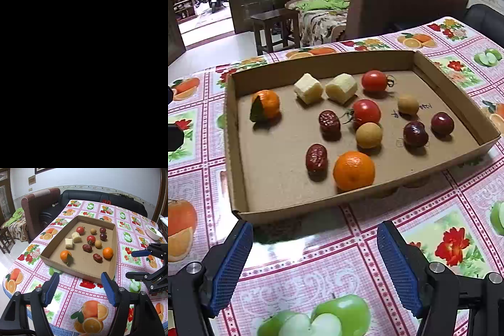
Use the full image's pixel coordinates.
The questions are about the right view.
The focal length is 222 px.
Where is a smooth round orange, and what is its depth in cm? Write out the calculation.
Location: (353, 171)
Edge pixels: (332, 175), (374, 164)
Size in pixels = √((374 - 332)² + (175 - 164)²) = 43 px
Actual size ≈ 3.6 cm
Depth = focal length × actual size / size in pixels = 222 × 3.6 / 43 = 18.6 cm
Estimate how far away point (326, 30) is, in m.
1.522
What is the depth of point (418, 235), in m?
0.175
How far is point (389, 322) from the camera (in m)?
0.132
